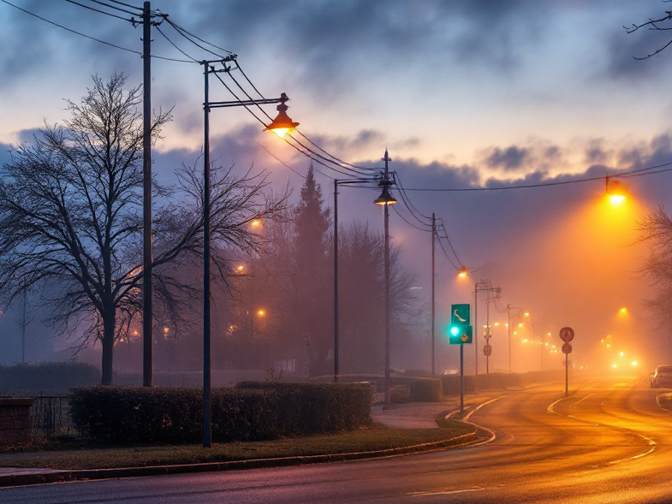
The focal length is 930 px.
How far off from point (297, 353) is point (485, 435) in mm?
47554

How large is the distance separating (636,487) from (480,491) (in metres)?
2.69

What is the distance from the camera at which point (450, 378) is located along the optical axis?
62.9m

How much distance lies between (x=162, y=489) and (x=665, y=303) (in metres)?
69.7

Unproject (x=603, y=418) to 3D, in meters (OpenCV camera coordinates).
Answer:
(11.24, 7.02, 39.25)

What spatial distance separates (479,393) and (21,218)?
147 feet

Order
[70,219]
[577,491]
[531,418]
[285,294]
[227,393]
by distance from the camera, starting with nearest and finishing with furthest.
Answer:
[577,491] < [227,393] < [70,219] < [531,418] < [285,294]

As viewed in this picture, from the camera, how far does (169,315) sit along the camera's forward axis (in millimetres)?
34895

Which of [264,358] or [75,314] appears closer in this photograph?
[75,314]

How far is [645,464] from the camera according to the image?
19.1 m

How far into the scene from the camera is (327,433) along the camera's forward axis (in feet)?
89.5

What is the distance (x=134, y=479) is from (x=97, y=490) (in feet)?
6.55

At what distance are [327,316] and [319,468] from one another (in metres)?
52.4

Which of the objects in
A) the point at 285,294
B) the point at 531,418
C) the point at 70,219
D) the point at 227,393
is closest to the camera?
the point at 227,393

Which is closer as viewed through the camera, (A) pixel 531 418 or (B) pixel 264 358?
(A) pixel 531 418

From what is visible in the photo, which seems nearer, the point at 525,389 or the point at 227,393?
the point at 227,393

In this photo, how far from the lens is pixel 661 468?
715 inches

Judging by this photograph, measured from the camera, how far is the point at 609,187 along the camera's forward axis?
27.8 meters

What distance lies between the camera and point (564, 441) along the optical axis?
2615 cm

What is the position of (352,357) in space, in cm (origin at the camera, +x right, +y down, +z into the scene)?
(135, 884, 7779)

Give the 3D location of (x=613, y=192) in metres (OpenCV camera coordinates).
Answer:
(8.20, -1.76, 27.88)

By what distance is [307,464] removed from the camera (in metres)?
19.7

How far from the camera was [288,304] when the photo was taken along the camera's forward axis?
237 feet
